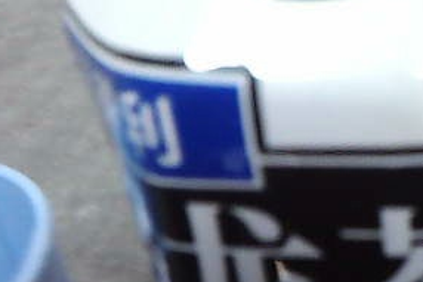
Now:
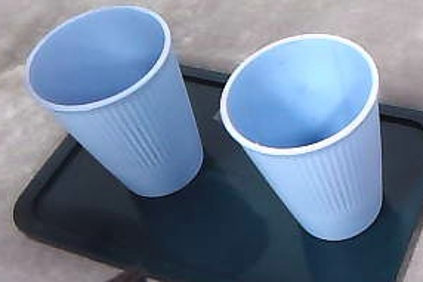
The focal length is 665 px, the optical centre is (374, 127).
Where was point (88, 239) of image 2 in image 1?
out of view
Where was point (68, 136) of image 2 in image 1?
out of view
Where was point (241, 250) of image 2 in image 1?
out of view
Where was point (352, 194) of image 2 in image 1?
out of view
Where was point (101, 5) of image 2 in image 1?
out of view
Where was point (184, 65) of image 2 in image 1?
out of view
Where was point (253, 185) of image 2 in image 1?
out of view
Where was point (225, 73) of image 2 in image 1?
out of view
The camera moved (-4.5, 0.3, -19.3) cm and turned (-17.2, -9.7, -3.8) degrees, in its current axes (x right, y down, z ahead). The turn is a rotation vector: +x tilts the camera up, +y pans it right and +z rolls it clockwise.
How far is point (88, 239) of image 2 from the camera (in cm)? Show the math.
Same point in image 1: out of view, so can't triangulate
Depth ≈ 42.6 cm
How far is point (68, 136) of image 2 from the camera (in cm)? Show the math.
Same point in image 1: out of view, so can't triangulate
Depth ≈ 48.2 cm
